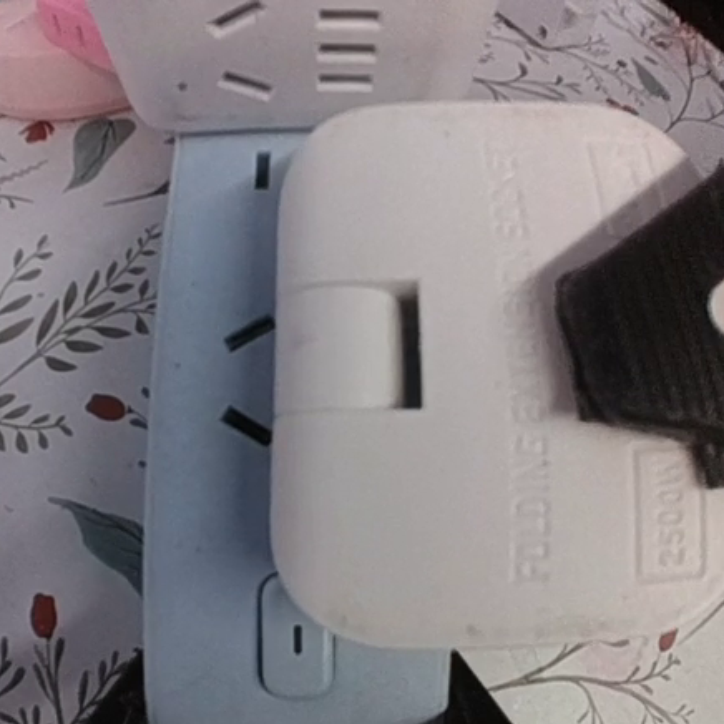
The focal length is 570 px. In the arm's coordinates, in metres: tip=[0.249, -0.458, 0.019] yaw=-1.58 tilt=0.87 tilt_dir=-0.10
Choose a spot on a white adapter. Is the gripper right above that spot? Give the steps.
White adapter: at (450, 510)
Spot straight below the gripper: (297, 677)
Gap right in the picture ≈ 0.011 m
Gap up in the picture ≈ 0.020 m
Picture right, in the arm's axes = (cos(yaw), sin(yaw)) = (cos(-1.58), sin(-1.58)) = (-0.009, -1.000)
Picture up, in the arm's axes = (-sin(yaw), cos(yaw)) = (1.000, -0.009)
Move = gap right · picture right + gap up · picture up = 0.011 · (-0.009, -1.000) + 0.020 · (1.000, -0.009) = (0.020, -0.011) m
New position = tip + move = (0.249, -0.458) + (0.020, -0.011) = (0.269, -0.469) m
Length of the move = √(0.020² + (-0.011)²) = 0.023 m
Lined up (within 0.02 m)? 0.023 ≥ 0.02, so no
